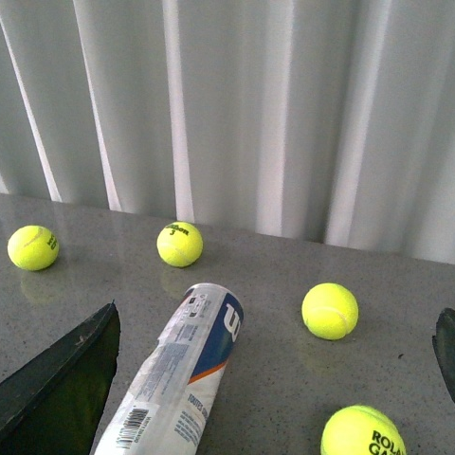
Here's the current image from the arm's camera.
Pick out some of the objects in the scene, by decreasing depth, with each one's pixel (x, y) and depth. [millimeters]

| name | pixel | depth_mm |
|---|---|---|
| yellow tennis ball | [179, 244] | 554 |
| yellow tennis ball | [30, 247] | 535 |
| yellow tennis ball | [329, 311] | 434 |
| yellow tennis ball | [356, 429] | 301 |

